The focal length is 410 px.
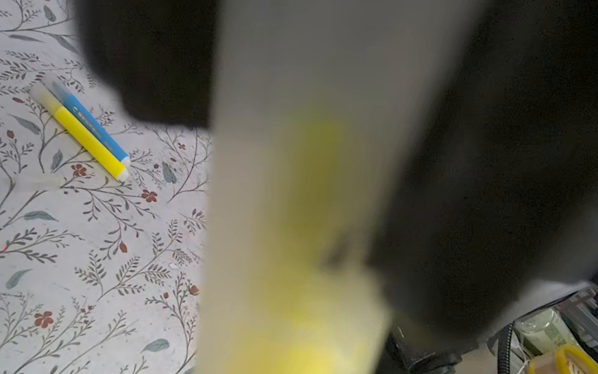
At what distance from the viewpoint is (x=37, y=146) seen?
0.373 metres

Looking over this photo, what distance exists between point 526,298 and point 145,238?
0.385 m

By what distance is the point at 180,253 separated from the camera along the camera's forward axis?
39.8 centimetres

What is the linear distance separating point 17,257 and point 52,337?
0.224ft

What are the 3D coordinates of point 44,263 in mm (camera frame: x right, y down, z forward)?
(-206, 58, 309)

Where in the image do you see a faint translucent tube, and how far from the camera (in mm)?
(39, 181), 351 mm

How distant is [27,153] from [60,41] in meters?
0.175

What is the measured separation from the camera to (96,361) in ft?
0.935

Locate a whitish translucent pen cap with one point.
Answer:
(299, 346)

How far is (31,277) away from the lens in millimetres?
295

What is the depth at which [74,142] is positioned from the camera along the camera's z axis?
1.322ft

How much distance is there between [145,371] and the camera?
30.3 cm

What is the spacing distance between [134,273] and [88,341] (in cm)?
7.4

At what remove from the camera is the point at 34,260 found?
12.00 inches

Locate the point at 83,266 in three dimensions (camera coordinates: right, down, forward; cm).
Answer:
(-18.4, 6.4, 32.7)

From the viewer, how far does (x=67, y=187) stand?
0.365 meters
